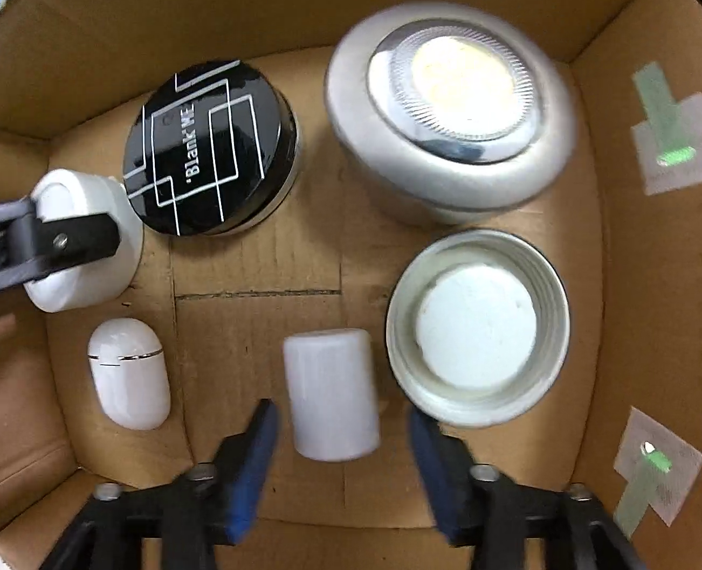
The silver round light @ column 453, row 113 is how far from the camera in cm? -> about 7 cm
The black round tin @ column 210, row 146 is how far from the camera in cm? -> about 10 cm
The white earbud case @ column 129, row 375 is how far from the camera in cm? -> about 12 cm
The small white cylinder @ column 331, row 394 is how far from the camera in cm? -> about 11 cm
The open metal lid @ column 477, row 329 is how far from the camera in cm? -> about 10 cm
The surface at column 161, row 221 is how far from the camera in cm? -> about 11 cm
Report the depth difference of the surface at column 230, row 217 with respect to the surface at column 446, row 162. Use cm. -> about 4 cm
